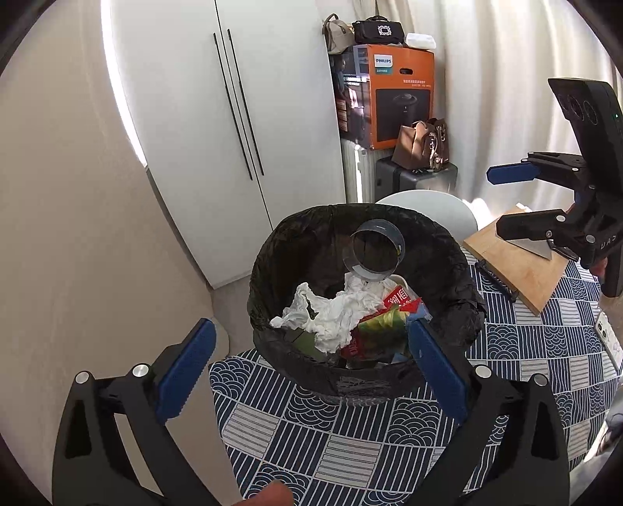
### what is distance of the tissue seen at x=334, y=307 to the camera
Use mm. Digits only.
245

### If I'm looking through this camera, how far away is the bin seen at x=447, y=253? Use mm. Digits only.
250

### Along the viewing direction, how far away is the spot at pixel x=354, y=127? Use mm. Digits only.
1098

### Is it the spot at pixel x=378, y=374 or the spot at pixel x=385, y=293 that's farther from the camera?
spot at pixel x=385, y=293

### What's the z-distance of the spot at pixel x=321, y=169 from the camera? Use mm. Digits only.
1296

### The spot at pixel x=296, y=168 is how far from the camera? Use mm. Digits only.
1235

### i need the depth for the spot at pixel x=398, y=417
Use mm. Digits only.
263

